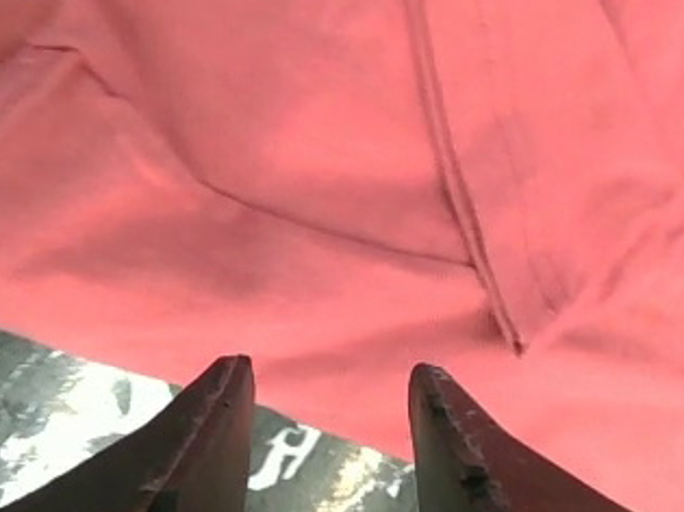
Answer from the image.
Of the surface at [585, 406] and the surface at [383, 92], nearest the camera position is the surface at [383, 92].
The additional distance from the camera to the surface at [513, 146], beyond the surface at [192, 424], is 13.4 cm.
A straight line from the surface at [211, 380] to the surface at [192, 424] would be 2.3 cm long.
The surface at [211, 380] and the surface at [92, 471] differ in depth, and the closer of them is the surface at [92, 471].
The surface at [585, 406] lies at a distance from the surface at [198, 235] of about 14.3 cm.
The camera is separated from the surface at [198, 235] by 22.3 cm.
